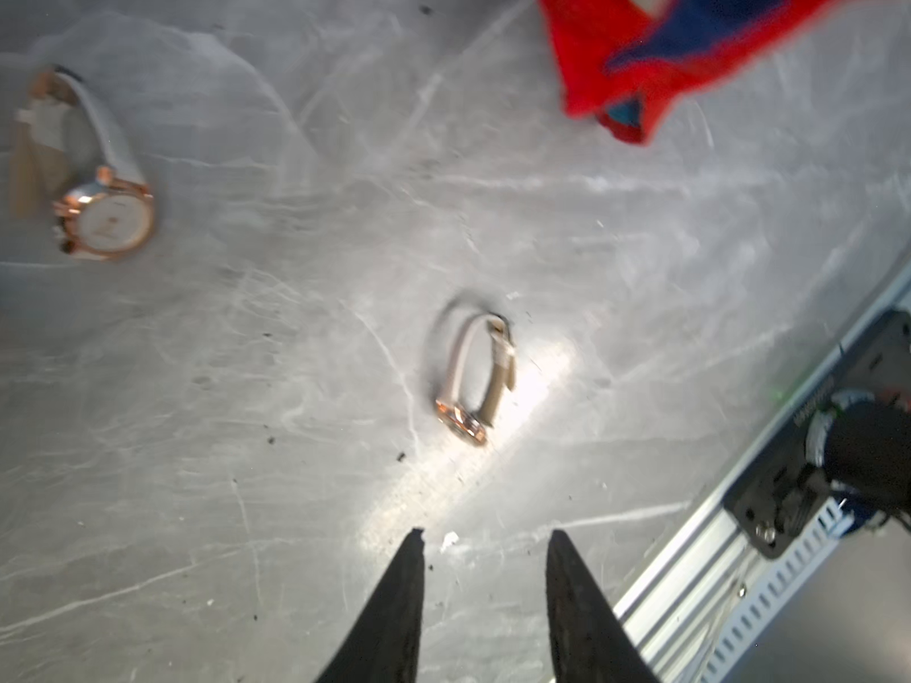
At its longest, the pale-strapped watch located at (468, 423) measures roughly 6.8 cm.
